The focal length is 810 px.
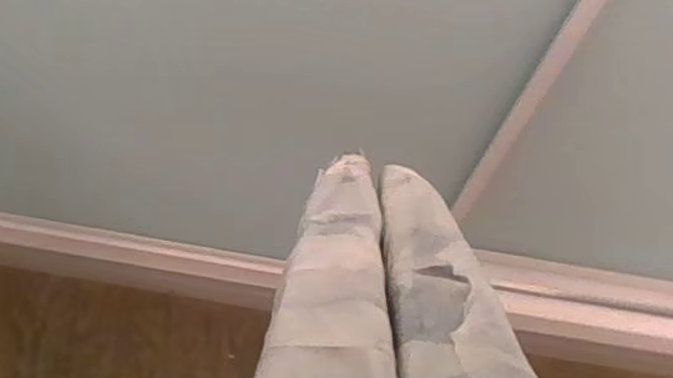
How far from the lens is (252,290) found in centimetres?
71.4

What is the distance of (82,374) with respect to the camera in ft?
2.148

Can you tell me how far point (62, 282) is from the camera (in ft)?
2.274

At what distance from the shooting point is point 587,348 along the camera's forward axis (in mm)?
792

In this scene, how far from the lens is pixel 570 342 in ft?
2.580

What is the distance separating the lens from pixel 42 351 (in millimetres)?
659

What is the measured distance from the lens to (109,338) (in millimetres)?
673
